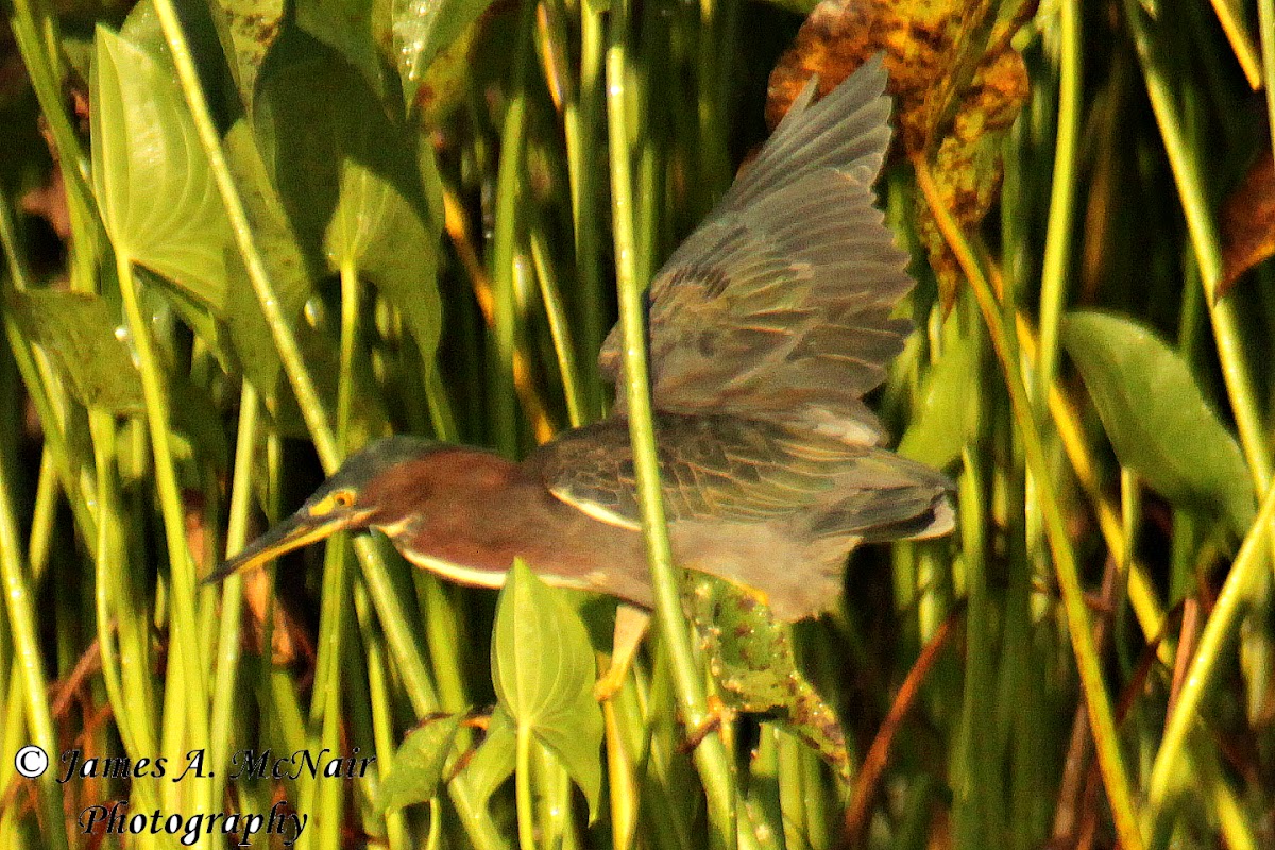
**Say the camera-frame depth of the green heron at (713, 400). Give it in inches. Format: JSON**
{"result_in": 43.7}

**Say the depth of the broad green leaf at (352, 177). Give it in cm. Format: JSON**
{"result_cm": 102.1}

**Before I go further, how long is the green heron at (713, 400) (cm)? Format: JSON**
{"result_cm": 39.6}

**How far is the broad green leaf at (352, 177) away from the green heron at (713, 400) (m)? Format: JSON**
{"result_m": 0.230}

